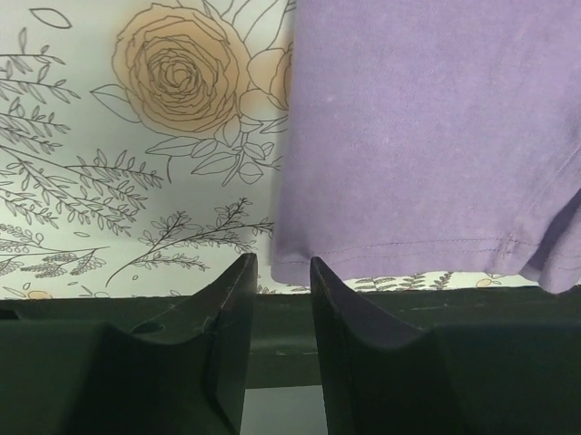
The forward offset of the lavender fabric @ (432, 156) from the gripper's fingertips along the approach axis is 0.021m.
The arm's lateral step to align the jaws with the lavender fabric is 0.057m to the right.
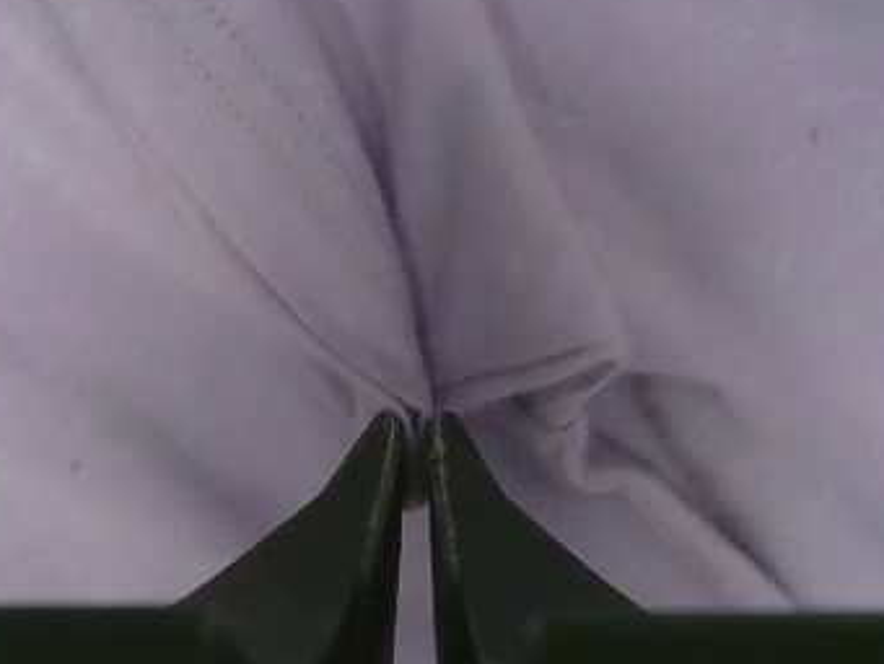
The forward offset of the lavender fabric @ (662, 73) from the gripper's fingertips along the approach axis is 0.050m.
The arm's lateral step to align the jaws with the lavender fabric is 0.039m to the right.
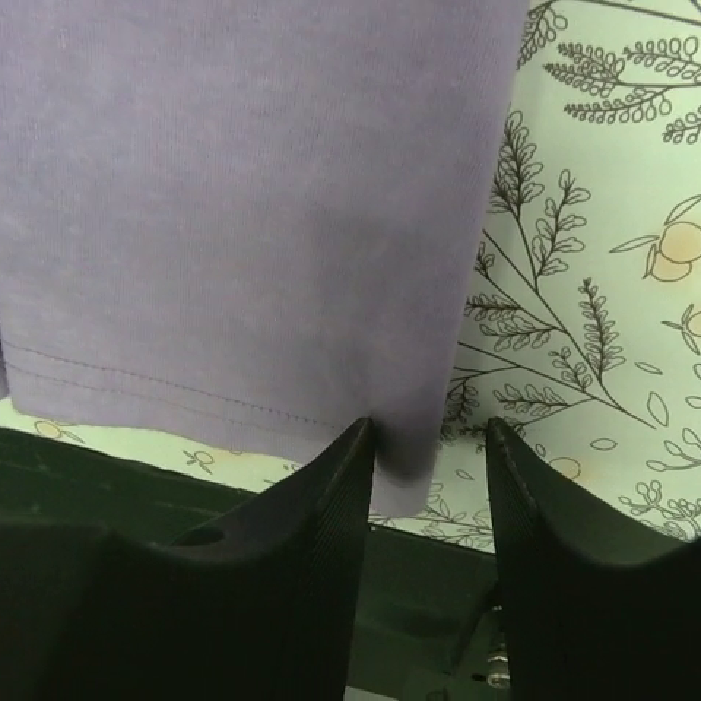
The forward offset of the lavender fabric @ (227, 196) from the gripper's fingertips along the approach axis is 0.022m.
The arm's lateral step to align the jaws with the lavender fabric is 0.042m to the left.
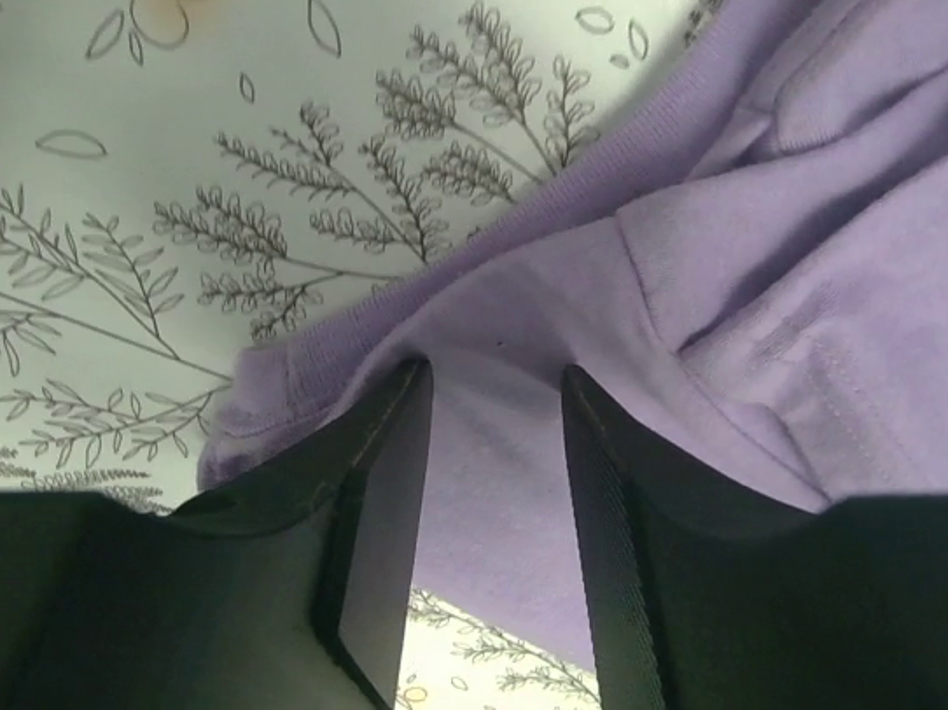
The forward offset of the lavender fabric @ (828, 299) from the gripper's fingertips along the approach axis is 0.010m.
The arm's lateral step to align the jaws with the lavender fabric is 0.071m to the right.
